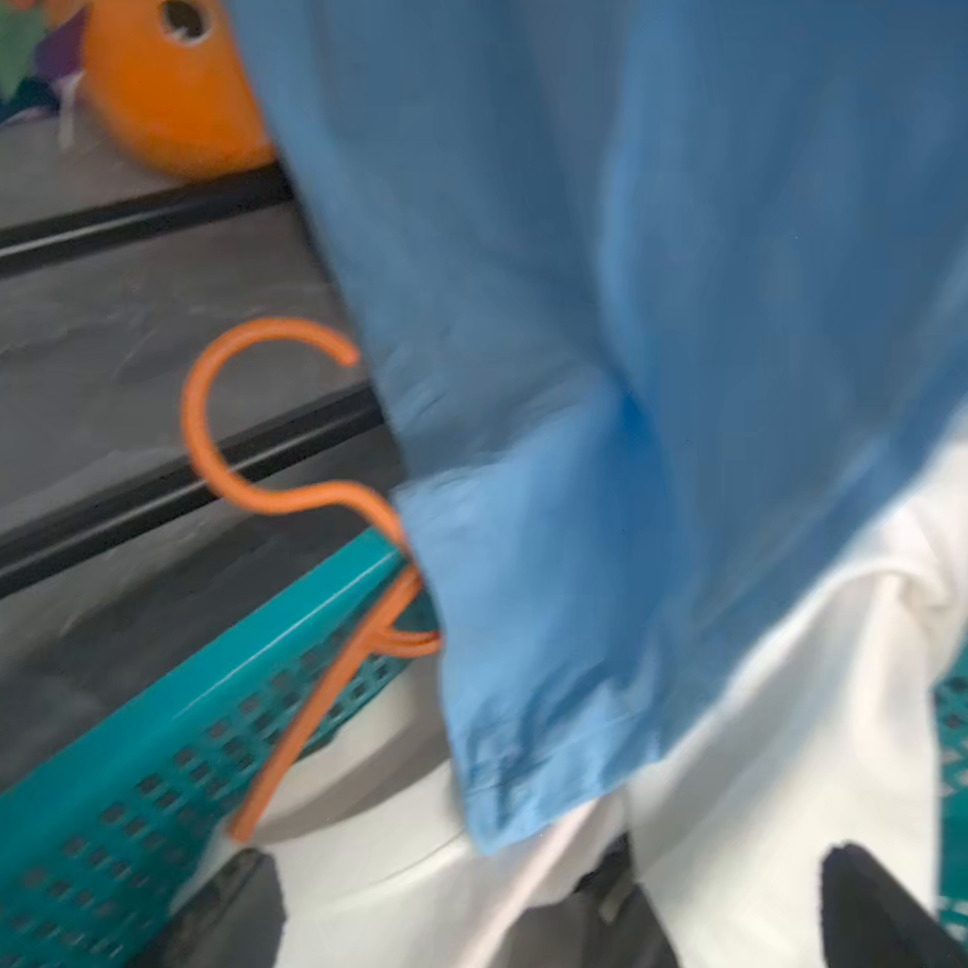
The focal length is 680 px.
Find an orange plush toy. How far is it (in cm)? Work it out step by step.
Location: (165, 88)
Edge pixels: (83, 98), (234, 45)
Size in pixels = √((234 - 83)² + (98 - 45)²) = 160 px
Real size ≈ 8.3 cm
Distance = focal length × real size / size in pixels = 680 × 8.3 / 160 = 35.3 cm
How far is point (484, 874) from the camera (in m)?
0.211
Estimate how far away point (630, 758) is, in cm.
20.6
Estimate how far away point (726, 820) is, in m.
0.204
